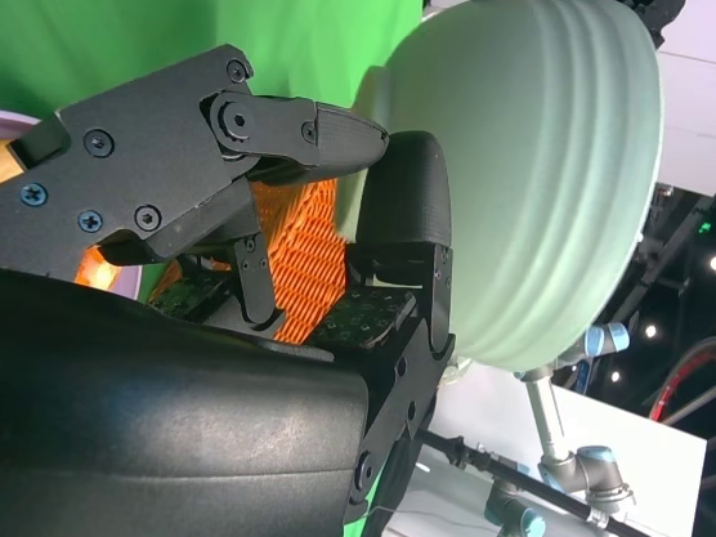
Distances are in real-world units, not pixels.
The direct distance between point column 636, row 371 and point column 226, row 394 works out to 588.1 cm.
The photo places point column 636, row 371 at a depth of 506.8 cm.
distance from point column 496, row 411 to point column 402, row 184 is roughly 192.1 cm
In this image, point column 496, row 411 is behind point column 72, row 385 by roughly 186.6 cm.
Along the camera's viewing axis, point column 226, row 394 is 7.4 cm out.
